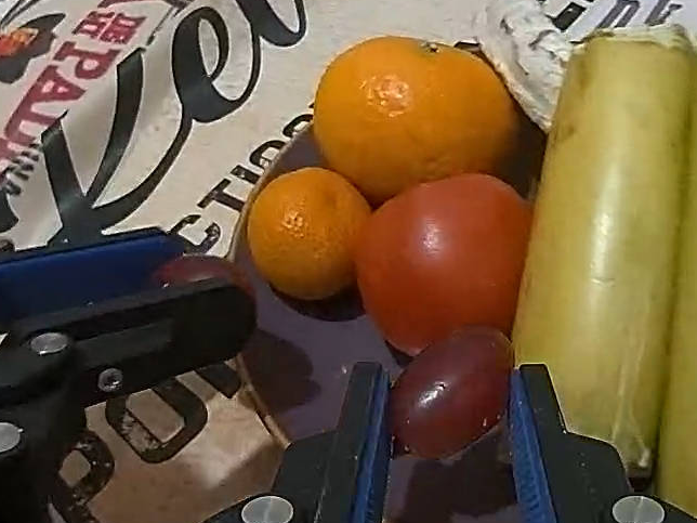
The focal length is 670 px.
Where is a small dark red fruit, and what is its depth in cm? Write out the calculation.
Position in the image: (451, 394)
Opposite edges: (423, 352), (484, 433)
Span in the image = √((484 - 423)² + (433 - 352)²) = 101 px
Actual span ≈ 1.8 cm
Distance = focal length · actual span / span in the image = 670 · 1.8 / 101 = 11.9 cm
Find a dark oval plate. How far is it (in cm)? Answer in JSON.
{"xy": [446, 507], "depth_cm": 14.3}
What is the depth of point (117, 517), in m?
0.165
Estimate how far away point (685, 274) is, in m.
0.133
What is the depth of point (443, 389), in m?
0.112
